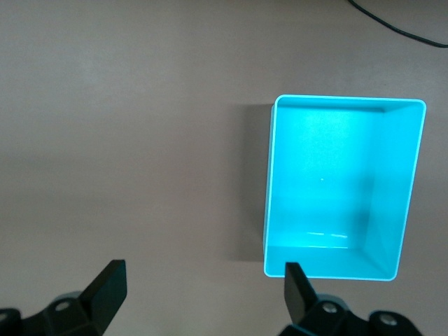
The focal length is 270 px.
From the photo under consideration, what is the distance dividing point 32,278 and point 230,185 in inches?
19.83

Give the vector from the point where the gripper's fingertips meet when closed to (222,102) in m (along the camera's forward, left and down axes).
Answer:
(0.365, -0.004, -0.191)

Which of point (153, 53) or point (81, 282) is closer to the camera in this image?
point (153, 53)

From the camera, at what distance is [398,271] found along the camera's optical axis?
59.2cm

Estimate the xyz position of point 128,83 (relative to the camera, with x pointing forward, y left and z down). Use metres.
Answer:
(0.525, 0.189, -0.166)

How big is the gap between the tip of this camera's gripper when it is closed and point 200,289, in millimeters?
495

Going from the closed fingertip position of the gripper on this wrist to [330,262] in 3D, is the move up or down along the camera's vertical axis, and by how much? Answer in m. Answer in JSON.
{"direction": "down", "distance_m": 0.124}

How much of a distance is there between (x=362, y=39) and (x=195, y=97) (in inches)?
13.04

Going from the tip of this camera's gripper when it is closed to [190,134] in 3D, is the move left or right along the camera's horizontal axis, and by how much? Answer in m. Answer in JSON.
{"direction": "left", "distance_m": 0.059}

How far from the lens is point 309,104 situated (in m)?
0.504

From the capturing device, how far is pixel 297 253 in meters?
0.561

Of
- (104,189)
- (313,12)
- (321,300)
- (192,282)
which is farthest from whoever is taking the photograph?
(192,282)

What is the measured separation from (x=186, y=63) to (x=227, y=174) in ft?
0.754

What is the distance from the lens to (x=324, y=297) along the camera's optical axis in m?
0.601

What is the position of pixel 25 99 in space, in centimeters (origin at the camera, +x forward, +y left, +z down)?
(53.4, 40.0, -13.8)

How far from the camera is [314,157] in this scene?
546mm

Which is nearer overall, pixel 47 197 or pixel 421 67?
pixel 421 67

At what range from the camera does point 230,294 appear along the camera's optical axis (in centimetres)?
61.0

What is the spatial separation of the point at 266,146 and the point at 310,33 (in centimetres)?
22.4

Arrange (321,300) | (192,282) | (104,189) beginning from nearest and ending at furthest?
(321,300), (104,189), (192,282)

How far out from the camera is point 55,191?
1.871ft

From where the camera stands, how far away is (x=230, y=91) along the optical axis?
1.721ft

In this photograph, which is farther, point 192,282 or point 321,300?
point 192,282

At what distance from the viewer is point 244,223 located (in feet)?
1.890

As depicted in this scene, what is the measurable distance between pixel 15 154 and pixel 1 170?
1.88 inches

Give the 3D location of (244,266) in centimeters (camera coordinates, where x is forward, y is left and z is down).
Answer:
(59.5, -4.3, 21.4)

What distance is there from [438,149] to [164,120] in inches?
21.68
